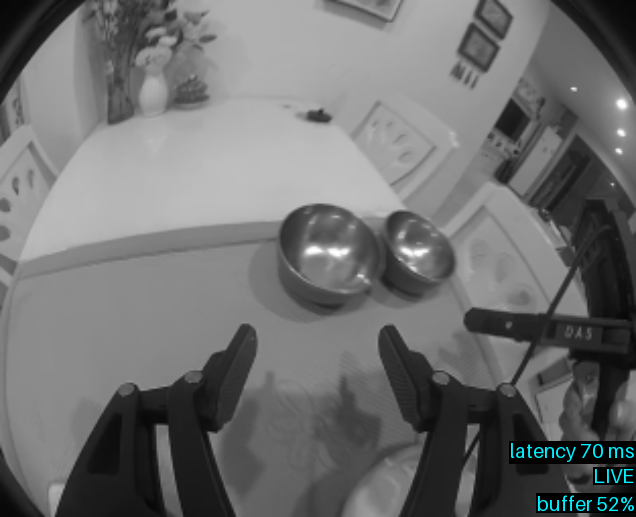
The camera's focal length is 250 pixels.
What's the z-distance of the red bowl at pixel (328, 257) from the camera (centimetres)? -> 29.8 cm.
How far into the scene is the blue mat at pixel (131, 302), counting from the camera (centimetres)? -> 21.4 cm.
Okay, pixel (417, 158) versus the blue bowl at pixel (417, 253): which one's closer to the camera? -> The blue bowl at pixel (417, 253).
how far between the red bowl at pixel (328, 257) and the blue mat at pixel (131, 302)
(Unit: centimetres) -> 24.4 cm.
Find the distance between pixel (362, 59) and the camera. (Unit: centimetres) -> 62.1 cm.
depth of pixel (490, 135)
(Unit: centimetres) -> 250.8 cm.
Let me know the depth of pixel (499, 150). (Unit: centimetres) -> 276.8 cm.
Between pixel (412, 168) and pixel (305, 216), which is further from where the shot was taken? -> Pixel (412, 168).
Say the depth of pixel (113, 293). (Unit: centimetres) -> 21.0 cm.
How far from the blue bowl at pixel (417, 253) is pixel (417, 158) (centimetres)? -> 34.9 cm.
